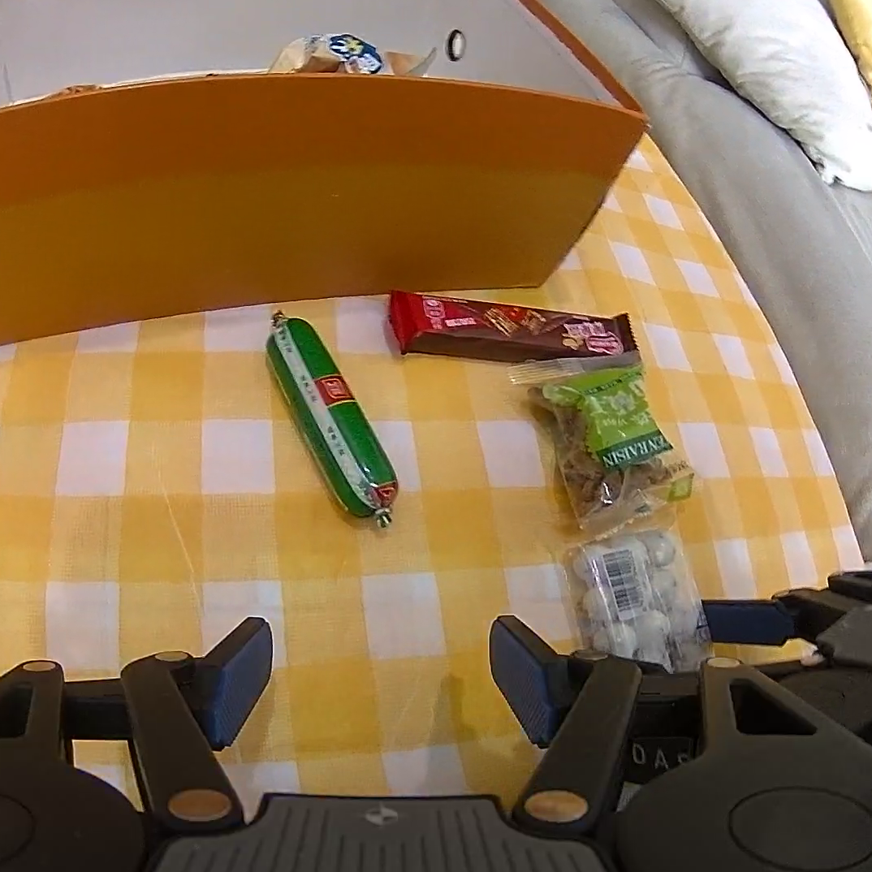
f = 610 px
<question>To hide the part of the orange box near (x=248, y=212), which half of the photo should you cover, the right or left?</question>
<answer>Left.</answer>
<question>Suppose the orange box near (x=248, y=212) gets flicked horizontally so it leaves the picture as soon as possible. Does it go right or left?</question>
<answer>Left.</answer>
